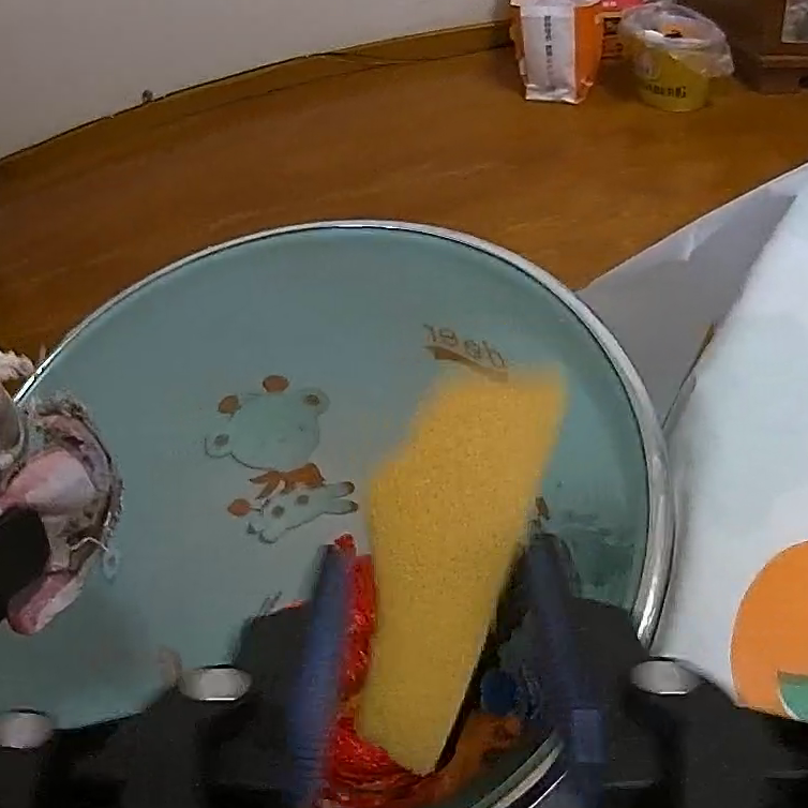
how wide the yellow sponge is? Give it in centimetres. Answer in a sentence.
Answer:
A grasp on the yellow sponge requires a jaw opening of about 2.5 centimetres.
